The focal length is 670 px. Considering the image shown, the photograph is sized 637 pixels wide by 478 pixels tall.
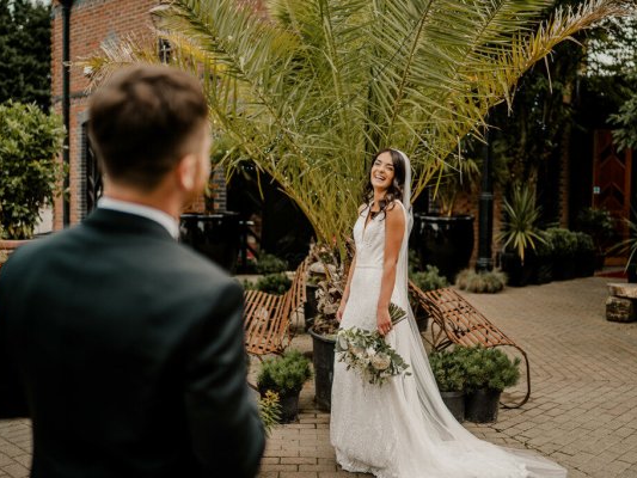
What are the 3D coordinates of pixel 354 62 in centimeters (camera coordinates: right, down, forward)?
(28, -138, 523)

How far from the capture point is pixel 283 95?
531 centimetres

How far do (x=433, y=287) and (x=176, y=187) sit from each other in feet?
24.2

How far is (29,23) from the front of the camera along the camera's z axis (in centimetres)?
2836

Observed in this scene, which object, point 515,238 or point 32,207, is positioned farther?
point 515,238

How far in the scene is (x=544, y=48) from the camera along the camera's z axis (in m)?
5.40

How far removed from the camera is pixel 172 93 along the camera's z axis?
1341mm

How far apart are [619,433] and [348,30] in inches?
139

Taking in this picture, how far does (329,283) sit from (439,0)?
2426 mm

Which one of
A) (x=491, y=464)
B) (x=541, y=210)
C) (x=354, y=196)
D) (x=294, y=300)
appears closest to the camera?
(x=491, y=464)

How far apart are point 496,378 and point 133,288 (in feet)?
13.7

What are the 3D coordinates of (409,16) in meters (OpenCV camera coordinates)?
(0.62, -1.51, 4.54)

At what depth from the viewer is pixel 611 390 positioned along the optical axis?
6000 mm

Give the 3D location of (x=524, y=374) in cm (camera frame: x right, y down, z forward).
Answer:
(201, 133, 653)

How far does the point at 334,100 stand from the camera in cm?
526

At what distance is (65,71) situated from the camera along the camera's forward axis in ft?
42.9

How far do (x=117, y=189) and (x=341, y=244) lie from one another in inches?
161

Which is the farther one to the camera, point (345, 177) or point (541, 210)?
point (541, 210)

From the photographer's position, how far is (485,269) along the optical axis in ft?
38.4

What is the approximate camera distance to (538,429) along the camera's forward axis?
5.01m

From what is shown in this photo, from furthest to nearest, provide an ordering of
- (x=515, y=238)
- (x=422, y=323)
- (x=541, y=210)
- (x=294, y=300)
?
(x=541, y=210), (x=515, y=238), (x=422, y=323), (x=294, y=300)

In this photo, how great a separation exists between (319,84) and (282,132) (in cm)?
49

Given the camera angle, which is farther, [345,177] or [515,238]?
[515,238]
